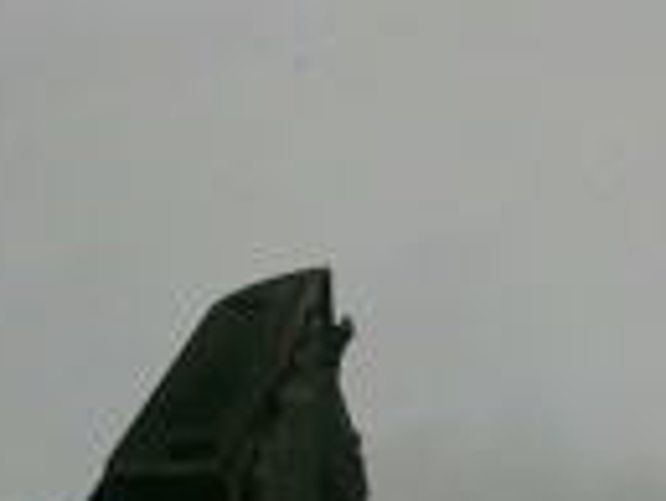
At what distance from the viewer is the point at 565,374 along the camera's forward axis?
17.4 cm

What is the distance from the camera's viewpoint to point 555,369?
0.175 metres

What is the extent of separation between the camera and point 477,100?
221mm

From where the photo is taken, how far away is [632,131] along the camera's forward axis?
0.211m

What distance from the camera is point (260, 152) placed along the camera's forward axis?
0.714 feet

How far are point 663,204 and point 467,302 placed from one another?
0.042 meters

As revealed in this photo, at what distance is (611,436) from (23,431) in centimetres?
9.1

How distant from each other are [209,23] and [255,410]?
0.178 m

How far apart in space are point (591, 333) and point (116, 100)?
109 mm

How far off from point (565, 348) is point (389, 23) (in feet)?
0.307

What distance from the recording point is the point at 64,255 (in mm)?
205

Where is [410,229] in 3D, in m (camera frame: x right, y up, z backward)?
(0.014, 0.004, -0.199)

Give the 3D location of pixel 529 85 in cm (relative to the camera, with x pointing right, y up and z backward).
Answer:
(4.0, 3.3, -22.3)

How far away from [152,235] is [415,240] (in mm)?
47

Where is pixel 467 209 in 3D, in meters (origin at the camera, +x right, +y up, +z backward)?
(0.025, 0.007, -0.201)

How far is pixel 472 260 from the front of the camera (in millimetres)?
193

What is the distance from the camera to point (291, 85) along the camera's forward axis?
0.230m

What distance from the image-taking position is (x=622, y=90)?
0.219 metres
